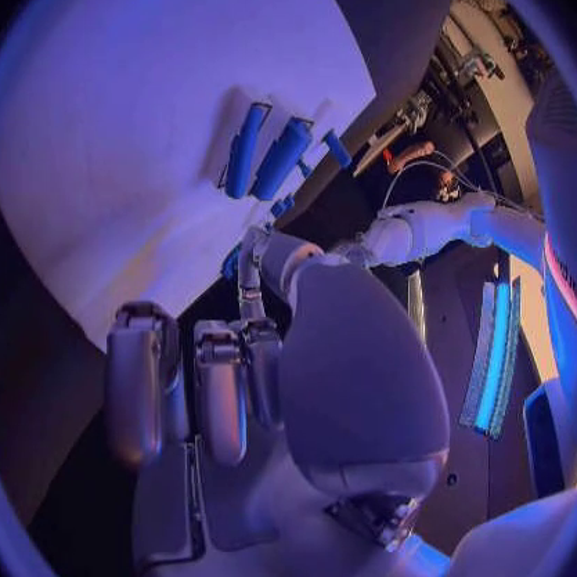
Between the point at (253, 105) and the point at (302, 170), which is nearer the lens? the point at (253, 105)
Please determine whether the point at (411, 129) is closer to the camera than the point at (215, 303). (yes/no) no
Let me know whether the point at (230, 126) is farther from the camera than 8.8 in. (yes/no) no
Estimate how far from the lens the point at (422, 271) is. approximately 104.9 in
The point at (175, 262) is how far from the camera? approximately 6.6 in
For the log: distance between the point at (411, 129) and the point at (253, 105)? approximately 66.3 in
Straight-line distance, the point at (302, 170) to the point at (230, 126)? approximately 5.6 in
